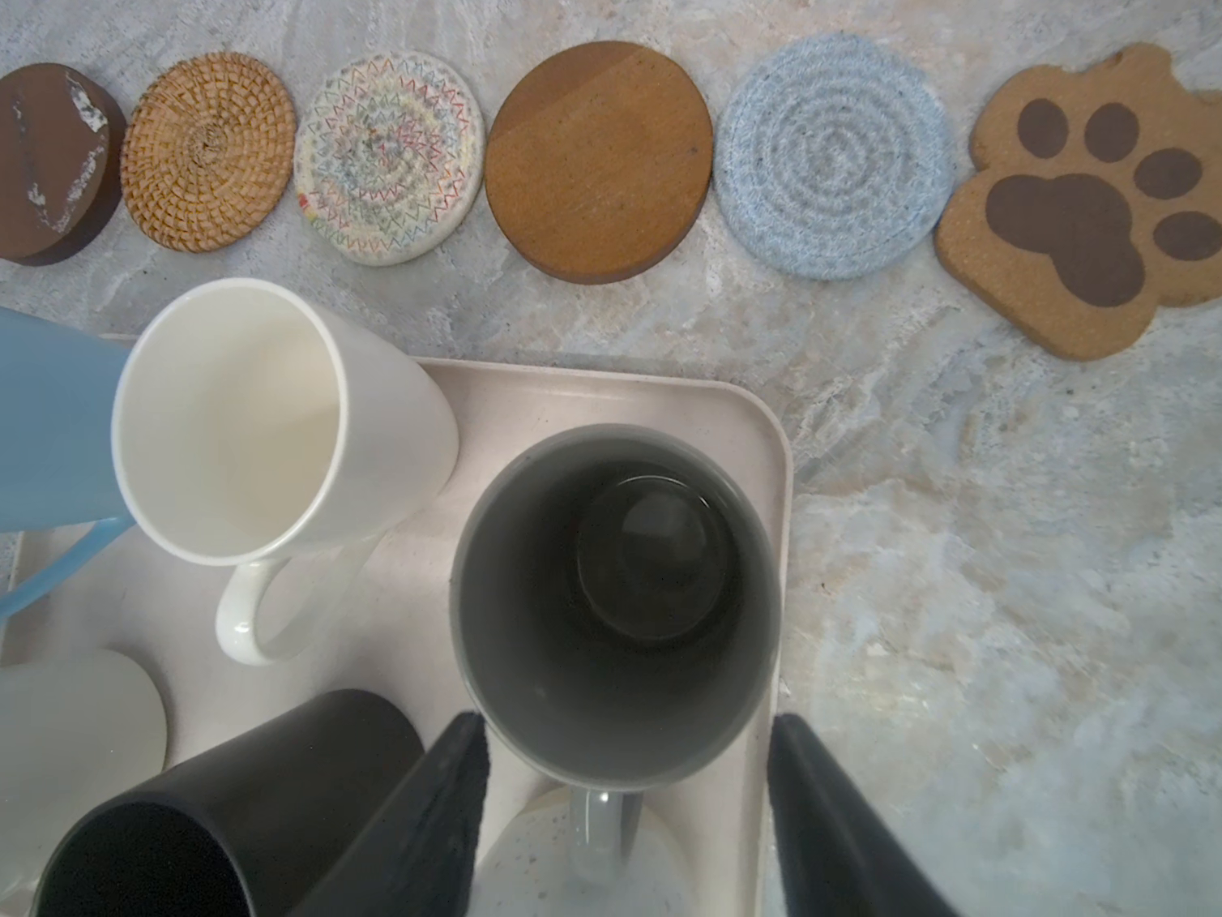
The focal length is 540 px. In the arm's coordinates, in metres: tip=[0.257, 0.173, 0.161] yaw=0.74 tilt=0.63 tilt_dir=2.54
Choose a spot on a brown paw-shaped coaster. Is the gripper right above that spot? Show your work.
Brown paw-shaped coaster: at (1108, 218)
Going straight down, the gripper lands at: (672, 608)
Error right in the image ≈ 0.181 m
Error up in the image ≈ 0.150 m
Image right, in the arm's axes = (cos(yaw), sin(yaw)) = (cos(0.74), sin(0.74)) = (0.738, 0.674)
Image up, in the arm's axes = (-sin(yaw), cos(yaw)) = (-0.674, 0.738)
Move = error right × image right + error up × image up = 0.181 × (0.738, 0.674) + 0.150 × (-0.674, 0.738) = (0.032, 0.233) m
New position = tip + move = (0.257, 0.173) + (0.032, 0.233) = (0.289, 0.406) m
Distance to move = √(0.032² + 0.233²) = 0.235 m
Lined up (within 0.02 m)? 0.235 ≥ 0.02, so no
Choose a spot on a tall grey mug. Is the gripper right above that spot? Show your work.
Tall grey mug: at (616, 580)
Going straight down, the gripper lands at: (672, 608)
Error right in the image ≈ -0.025 m
Error up in the image ≈ 0.011 m
Image right, in the arm's axes = (cos(yaw), sin(yaw)) = (cos(0.74), sin(0.74)) = (0.738, 0.674)
Image up, in the arm's axes = (-sin(yaw), cos(yaw)) = (-0.674, 0.738)
Move = error right × image right + error up × image up = -0.025 × (0.738, 0.674) + 0.011 × (-0.674, 0.738) = (-0.026, -0.009) m
New position = tip + move = (0.257, 0.173) + (-0.026, -0.009) = (0.231, 0.164) m
Distance to move = √((-0.026)² + (-0.009)²) = 0.028 m
Lined up (within 0.02 m)? 0.028 ≥ 0.02, so no
